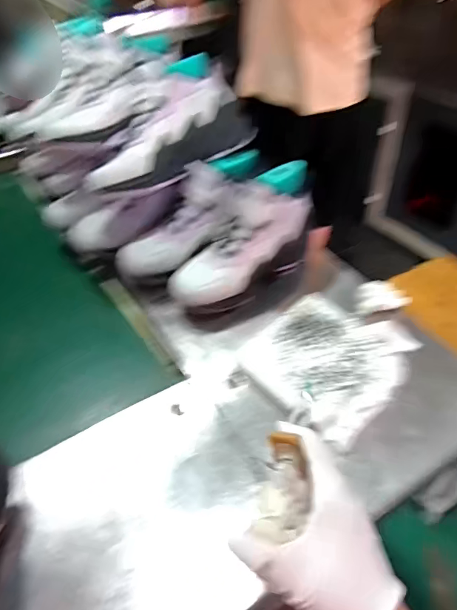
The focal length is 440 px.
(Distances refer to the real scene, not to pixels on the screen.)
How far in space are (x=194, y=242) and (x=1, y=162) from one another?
2.076 feet

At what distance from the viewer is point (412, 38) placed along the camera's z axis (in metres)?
1.615

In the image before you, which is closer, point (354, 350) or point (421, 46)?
point (354, 350)

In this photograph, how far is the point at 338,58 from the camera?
1057mm

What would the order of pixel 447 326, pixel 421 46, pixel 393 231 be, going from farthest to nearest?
1. pixel 393 231
2. pixel 421 46
3. pixel 447 326

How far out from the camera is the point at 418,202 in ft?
5.789

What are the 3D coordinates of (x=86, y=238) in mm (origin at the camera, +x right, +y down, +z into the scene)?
(-216, -102, 676)

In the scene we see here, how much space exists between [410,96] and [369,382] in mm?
1582

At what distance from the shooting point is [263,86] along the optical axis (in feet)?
3.574

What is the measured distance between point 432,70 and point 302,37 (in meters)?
0.901

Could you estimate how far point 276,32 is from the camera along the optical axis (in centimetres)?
100.6

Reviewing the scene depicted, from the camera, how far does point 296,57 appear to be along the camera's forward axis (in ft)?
3.343

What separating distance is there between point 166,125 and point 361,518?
528 millimetres

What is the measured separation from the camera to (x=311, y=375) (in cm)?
51.0

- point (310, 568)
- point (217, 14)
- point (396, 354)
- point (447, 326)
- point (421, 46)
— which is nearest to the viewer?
point (310, 568)

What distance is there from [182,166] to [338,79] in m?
0.689

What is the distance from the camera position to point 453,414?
1.633 ft

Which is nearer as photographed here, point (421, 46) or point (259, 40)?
point (259, 40)

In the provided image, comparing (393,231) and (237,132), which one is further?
(393,231)

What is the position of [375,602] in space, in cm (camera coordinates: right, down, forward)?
(9.4, 19.0, 28.4)

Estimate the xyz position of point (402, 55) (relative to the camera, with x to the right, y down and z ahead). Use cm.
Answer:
(64.9, -93.0, 165.8)

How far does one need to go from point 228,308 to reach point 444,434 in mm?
314

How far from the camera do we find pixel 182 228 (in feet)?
2.090
